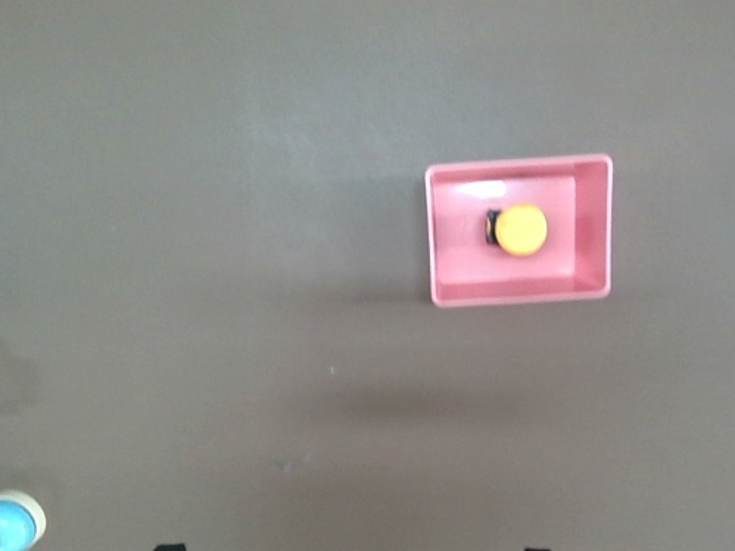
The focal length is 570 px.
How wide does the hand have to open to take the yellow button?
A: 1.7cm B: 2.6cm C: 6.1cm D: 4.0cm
D: 4.0cm
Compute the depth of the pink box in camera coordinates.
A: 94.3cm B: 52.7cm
B: 52.7cm
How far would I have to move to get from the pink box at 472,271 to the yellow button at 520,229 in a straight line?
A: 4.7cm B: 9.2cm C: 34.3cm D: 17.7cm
B: 9.2cm
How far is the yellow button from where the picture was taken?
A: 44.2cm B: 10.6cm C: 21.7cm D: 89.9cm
A: 44.2cm
